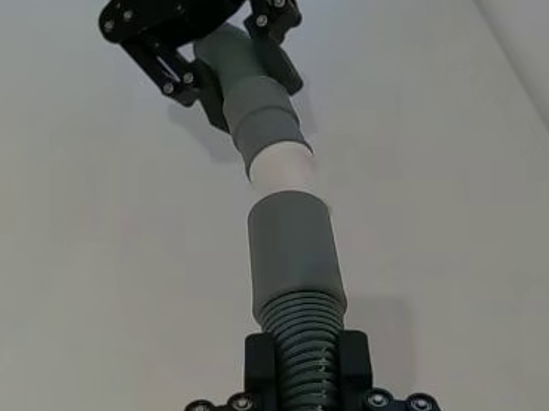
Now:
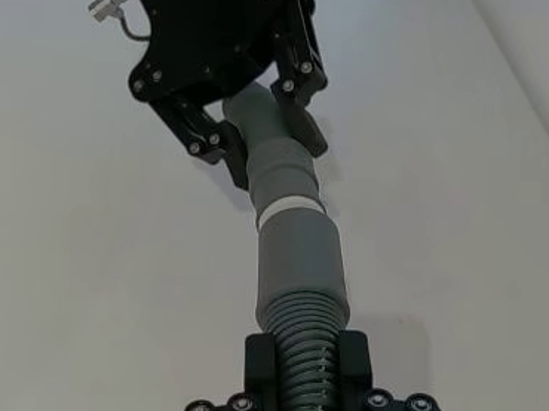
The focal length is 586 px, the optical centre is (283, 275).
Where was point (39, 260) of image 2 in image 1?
[14, 213]
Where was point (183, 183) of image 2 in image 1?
[158, 135]
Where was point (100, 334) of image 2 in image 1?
[78, 284]
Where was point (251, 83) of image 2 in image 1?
[224, 24]
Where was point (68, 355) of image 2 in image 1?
[47, 305]
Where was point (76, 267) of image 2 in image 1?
[52, 220]
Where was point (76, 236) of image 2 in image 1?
[51, 189]
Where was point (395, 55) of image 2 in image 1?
[370, 8]
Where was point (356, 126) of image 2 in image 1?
[333, 79]
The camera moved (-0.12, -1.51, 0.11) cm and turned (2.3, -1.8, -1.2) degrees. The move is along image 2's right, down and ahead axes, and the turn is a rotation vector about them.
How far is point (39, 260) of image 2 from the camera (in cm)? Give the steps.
In image 1: (14, 213)
Lens distortion: small
Without the rotation = (14, 213) rotated by (-2.3, 1.8, 1.2) degrees = (38, 232)
Disparity in y = 232 − 260 = -28 px
Pixels from centre = 232 − 275 = -43 px
Depth = (focal length × move down − pixels from centre × move ahead) / disparity = (586 × (-1.51) − (-43) × 0.11) / (-28) = (-884.86 − (-4.73)) / (-28) = -880.13 / (-28) = 31.4 cm
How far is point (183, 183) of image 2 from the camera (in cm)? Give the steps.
In image 1: (158, 135)
Lens distortion: small
Without the rotation = (158, 135) rotated by (-2.3, 1.8, 1.2) degrees = (181, 158)
Disparity in y = 158 − 183 = -25 px
Pixels from centre = 158 − 275 = -117 px
Depth = (focal length × move down − pixels from centre × move ahead) / disparity = (586 × (-1.51) − (-117) × 0.11) / (-25) = (-884.86 − (-12.87)) / (-25) = -871.99 / (-25) = 34.9 cm
